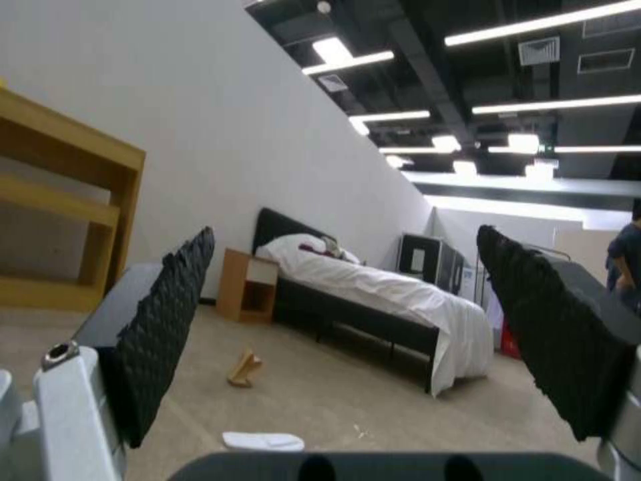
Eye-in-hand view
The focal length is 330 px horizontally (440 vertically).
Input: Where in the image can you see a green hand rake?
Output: I can't see the green hand rake here.
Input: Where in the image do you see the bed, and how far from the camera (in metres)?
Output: column 374, row 286, 2.5 meters
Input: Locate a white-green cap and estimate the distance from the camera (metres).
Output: There isn't a white-green cap in this view.
